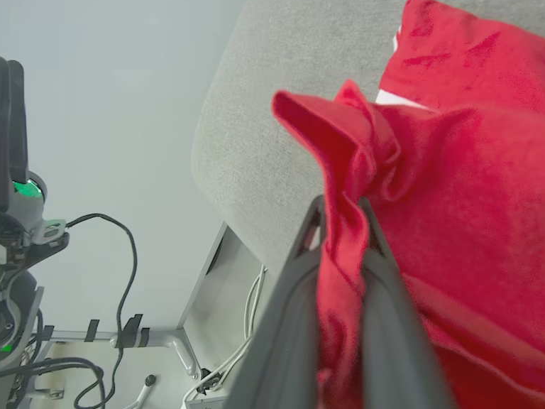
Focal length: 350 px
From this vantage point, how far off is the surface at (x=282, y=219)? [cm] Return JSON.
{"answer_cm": 29.3}

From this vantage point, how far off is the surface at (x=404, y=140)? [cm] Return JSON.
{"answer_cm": 14.9}

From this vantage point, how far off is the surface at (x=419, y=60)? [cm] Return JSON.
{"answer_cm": 17.7}

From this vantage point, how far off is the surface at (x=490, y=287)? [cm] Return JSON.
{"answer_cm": 13.2}

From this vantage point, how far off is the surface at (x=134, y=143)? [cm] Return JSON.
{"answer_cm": 75.4}

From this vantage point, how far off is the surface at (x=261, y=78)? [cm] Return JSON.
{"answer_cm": 36.9}

